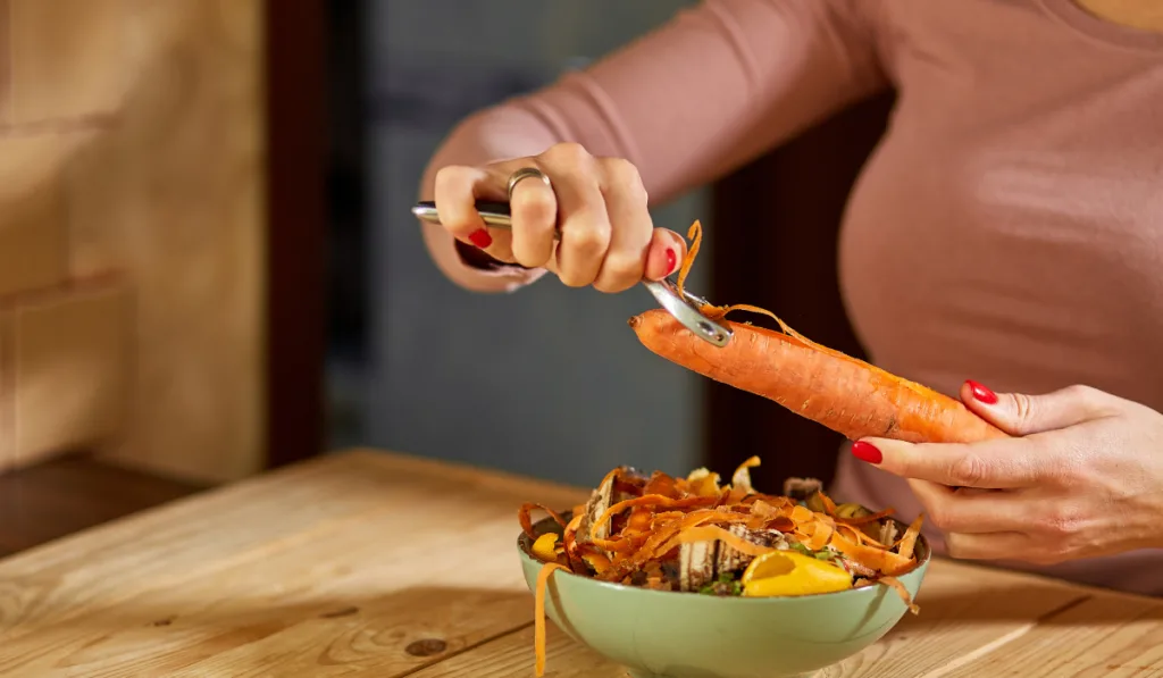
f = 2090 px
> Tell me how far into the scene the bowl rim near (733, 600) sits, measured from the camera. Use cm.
Somewhere near 87.5 centimeters.
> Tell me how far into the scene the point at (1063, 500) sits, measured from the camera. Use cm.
Somewhere near 99.6 centimeters.
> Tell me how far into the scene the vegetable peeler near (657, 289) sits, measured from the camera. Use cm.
Somewhere near 95.3 centimeters.
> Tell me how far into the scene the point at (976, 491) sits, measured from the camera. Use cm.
Somewhere near 100.0 centimeters.
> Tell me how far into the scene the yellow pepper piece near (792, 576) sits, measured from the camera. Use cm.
Somewhere near 89.1 centimeters.
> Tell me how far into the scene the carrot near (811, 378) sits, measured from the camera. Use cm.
Somewhere near 102.0 centimeters.
